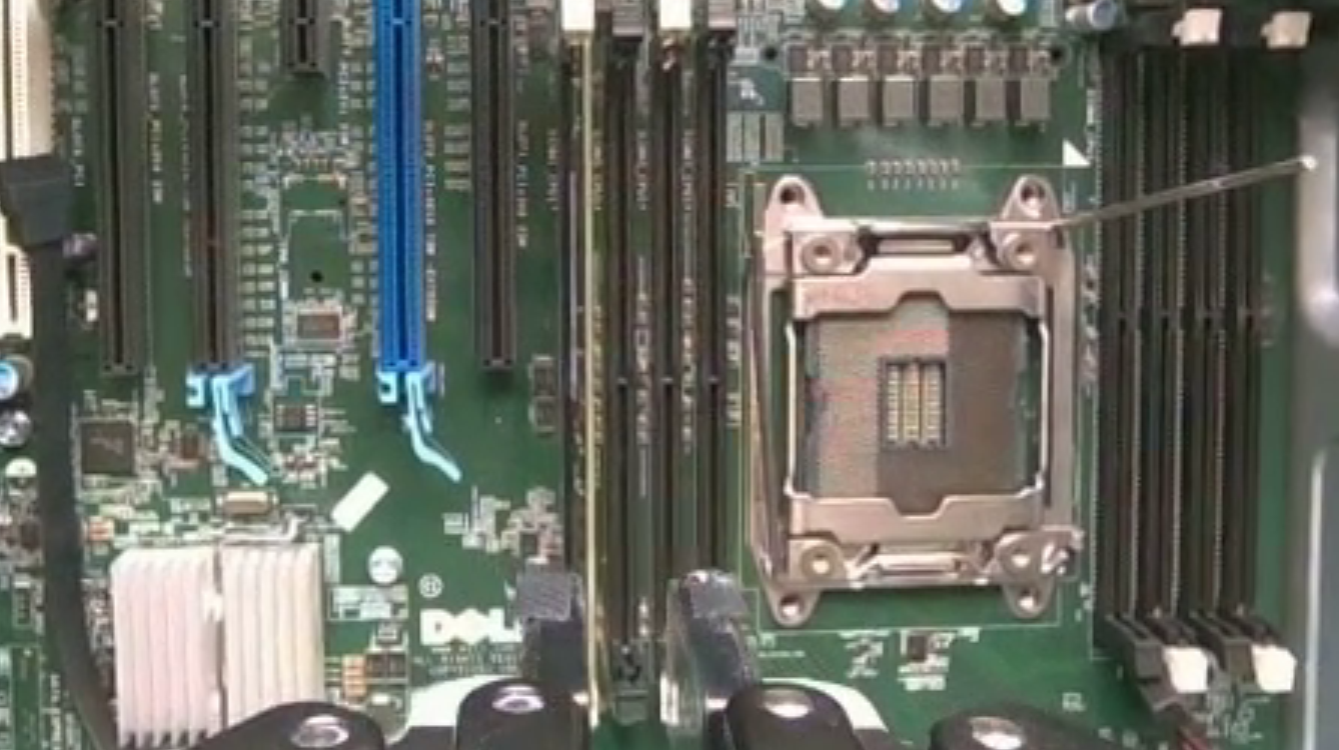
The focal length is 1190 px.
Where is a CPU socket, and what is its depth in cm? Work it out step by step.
Pixel: (908, 367)
Opposite edges: (909, 219), (913, 585)
Size in pixels = √((913 - 909)² + (585 - 219)²) = 366 px
Physical size ≈ 8.3 cm
Distance from the camera = focal length · physical size / size in pixels = 1190 · 8.3 / 366 = 27.0 cm
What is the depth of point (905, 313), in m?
0.27
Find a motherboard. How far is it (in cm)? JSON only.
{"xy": [559, 142], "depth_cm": 26.5}
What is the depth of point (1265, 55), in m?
0.27
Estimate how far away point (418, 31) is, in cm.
25.9
